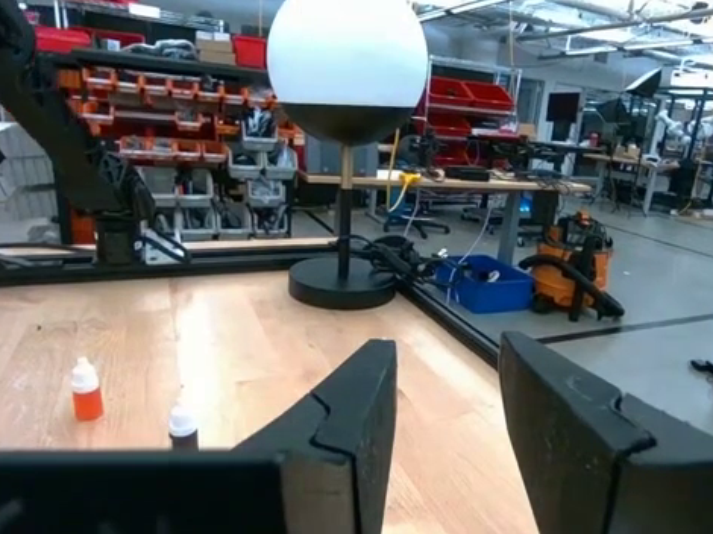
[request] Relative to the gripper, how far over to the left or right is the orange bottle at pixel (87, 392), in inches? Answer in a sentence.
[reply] The TCP must translate sideways to align with the orange bottle at pixel (87, 392), by 10.1 inches to the left.
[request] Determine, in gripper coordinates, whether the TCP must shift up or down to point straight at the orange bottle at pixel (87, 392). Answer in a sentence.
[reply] In the tool frame, pointing straight at the orange bottle at pixel (87, 392) requires the gripper to move down.
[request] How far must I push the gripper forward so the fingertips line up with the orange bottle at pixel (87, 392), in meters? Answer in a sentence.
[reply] Projected onto the approach axis, the distance from the fingertips to the orange bottle at pixel (87, 392) comes to 0.225 meters.
